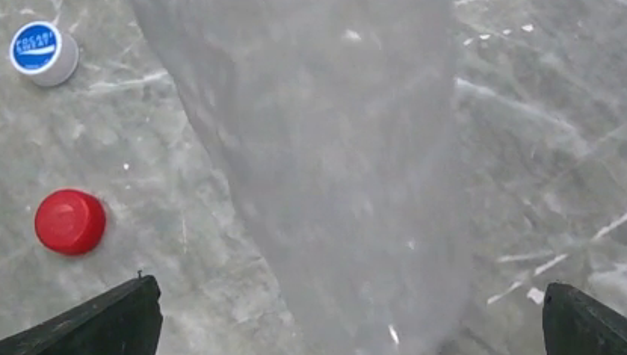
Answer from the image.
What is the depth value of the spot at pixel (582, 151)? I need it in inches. about 11.5 inches
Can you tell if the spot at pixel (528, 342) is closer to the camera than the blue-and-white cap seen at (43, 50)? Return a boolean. true
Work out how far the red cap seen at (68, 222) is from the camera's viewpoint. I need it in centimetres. about 32.6 centimetres
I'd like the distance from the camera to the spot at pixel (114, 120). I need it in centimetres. about 34.8 centimetres
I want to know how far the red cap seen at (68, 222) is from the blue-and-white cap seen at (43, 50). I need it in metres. about 0.091 metres
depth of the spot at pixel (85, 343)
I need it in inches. about 4.6 inches
